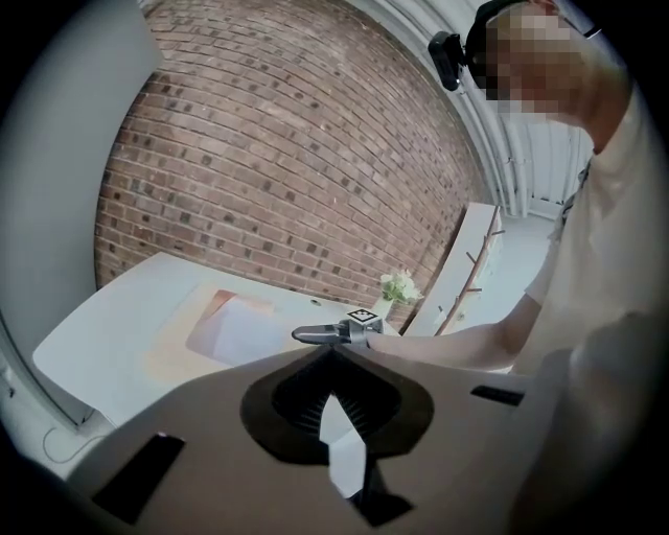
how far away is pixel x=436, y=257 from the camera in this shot Roughly 47.6 in.
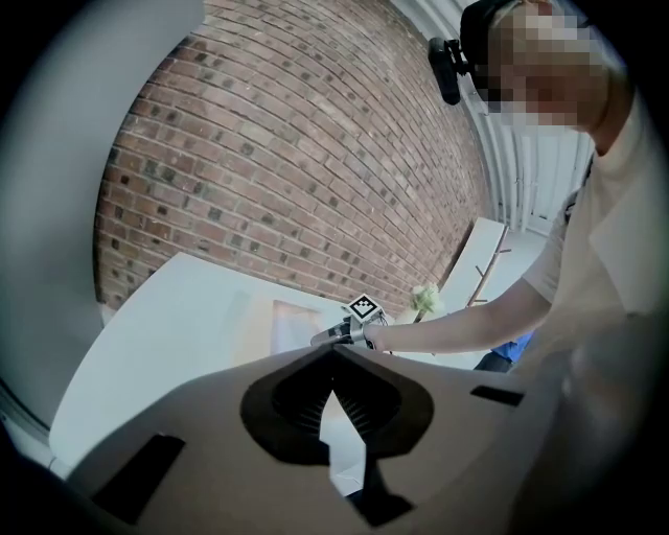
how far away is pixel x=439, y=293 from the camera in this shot Roughly 50.7 in.
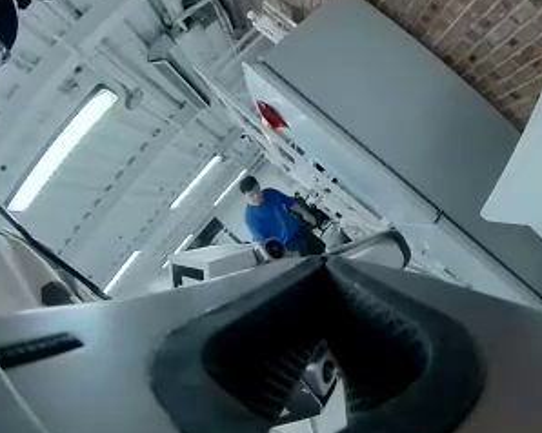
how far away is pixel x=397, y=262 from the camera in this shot Roughly 6.4 in.
